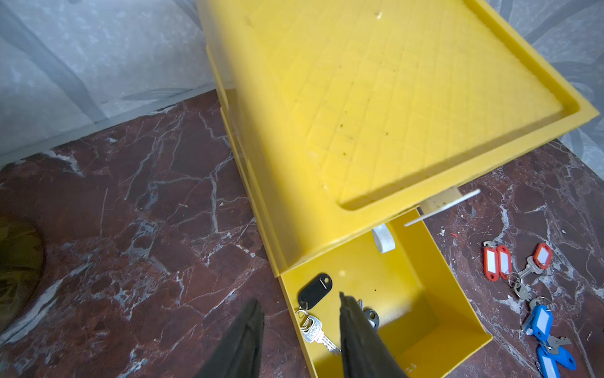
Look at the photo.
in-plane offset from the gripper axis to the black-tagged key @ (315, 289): right by 2 cm, down by 14 cm
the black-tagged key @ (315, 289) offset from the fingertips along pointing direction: 12 cm
